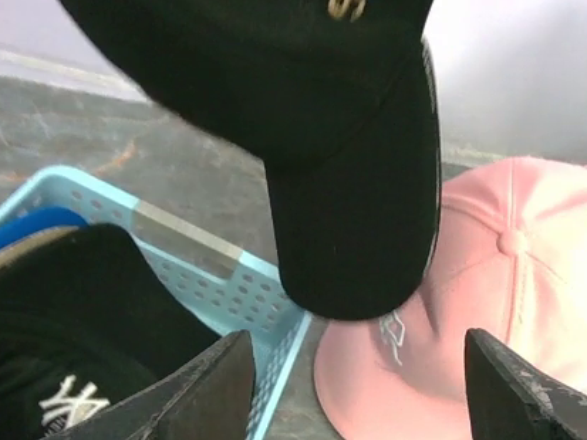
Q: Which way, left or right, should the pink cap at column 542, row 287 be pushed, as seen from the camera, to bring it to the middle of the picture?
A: Left.
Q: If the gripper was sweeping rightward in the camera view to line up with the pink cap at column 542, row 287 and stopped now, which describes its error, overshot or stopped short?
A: Stopped short.
